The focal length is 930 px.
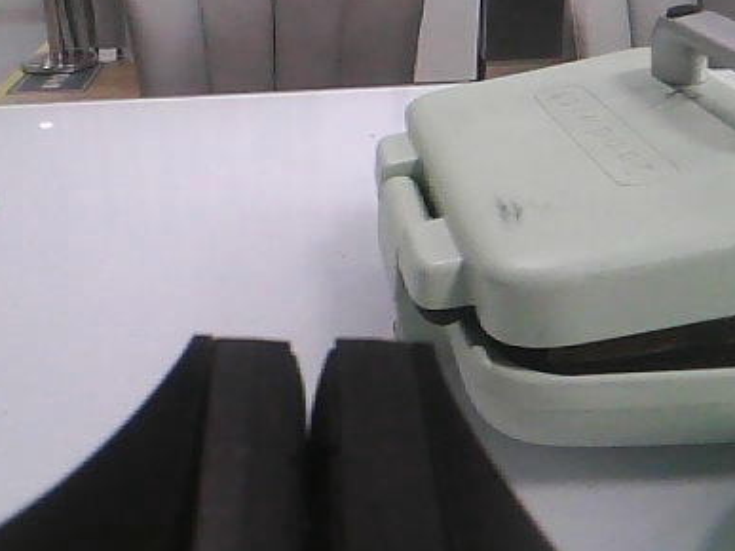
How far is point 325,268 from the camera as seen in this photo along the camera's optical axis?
22.58 inches

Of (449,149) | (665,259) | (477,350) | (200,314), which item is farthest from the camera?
(200,314)

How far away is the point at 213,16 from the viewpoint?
1.552 m

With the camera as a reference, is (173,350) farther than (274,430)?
Yes

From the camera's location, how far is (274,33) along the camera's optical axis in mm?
1593

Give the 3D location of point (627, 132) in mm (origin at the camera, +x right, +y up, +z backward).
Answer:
(121, 67, -440)

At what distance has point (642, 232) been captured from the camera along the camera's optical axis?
0.356 m

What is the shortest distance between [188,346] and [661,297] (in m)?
0.269

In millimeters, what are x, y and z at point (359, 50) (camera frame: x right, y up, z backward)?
(-12, 379, -1545)

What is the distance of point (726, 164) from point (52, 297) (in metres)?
0.372

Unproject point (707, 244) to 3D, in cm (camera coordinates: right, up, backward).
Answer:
(12.3, 1.2, -34.7)

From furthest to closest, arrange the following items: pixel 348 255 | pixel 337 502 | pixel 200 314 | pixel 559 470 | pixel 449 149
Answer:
pixel 348 255 → pixel 200 314 → pixel 449 149 → pixel 559 470 → pixel 337 502

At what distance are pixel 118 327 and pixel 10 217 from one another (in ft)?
0.627

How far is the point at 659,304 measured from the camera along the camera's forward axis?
35.0 cm

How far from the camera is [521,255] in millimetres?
358

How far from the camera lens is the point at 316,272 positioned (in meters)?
0.571

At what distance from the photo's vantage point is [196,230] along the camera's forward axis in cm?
62.7

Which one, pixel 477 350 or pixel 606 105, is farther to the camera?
pixel 606 105

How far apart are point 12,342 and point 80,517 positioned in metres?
0.454

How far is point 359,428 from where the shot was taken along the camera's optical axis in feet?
0.317

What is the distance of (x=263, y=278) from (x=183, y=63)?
106.7 cm

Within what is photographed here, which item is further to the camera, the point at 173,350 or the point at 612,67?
the point at 612,67

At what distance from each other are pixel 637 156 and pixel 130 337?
0.277 metres
